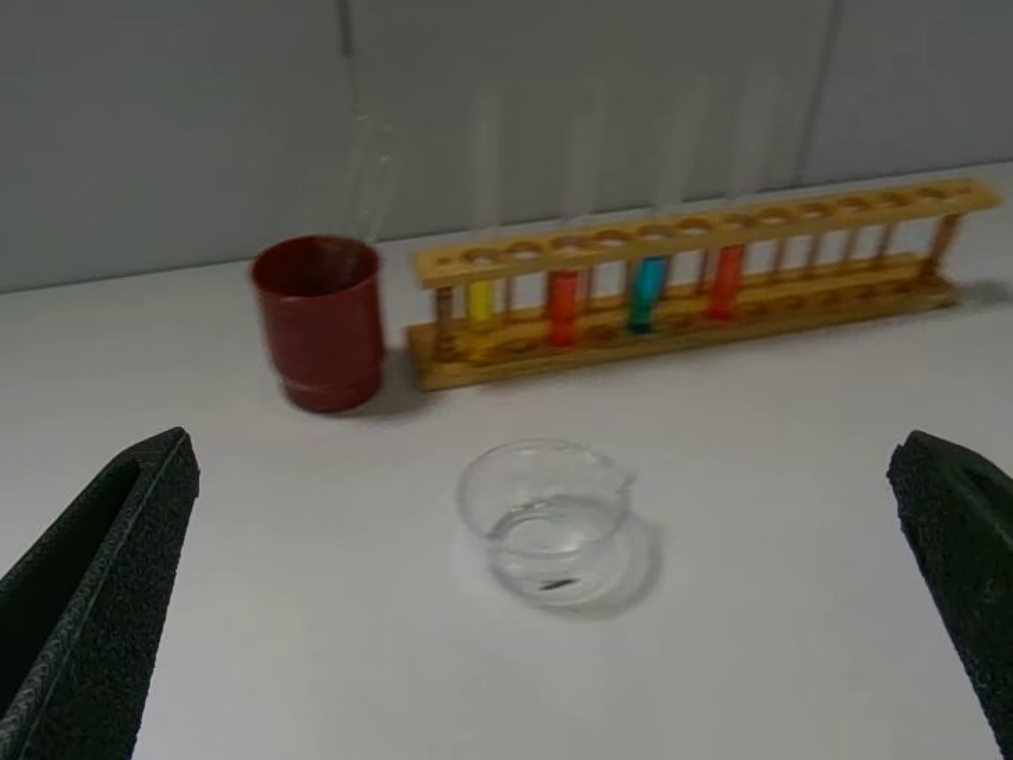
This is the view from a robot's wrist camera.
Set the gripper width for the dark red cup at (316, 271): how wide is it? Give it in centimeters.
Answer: 6.9 cm
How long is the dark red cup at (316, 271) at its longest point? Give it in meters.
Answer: 0.111 m
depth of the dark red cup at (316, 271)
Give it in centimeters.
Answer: 57.8 cm
